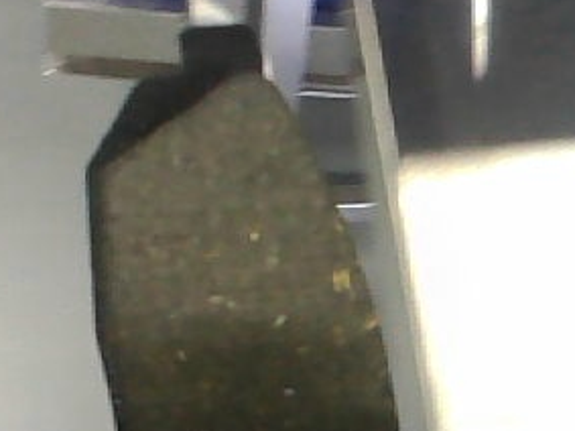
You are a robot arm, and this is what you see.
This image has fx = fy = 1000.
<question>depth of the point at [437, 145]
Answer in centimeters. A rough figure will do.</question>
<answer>40 cm from the camera.</answer>
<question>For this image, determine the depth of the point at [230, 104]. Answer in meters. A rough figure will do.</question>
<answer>It's 0.13 m away.</answer>
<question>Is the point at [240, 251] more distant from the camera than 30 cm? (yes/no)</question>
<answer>No</answer>
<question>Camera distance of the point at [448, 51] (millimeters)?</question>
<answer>Estimated at 408 mm.</answer>
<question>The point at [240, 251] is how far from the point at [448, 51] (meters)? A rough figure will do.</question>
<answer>The distance is about 0.30 m.</answer>
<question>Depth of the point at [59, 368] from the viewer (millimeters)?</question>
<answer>That's 1132 mm.</answer>
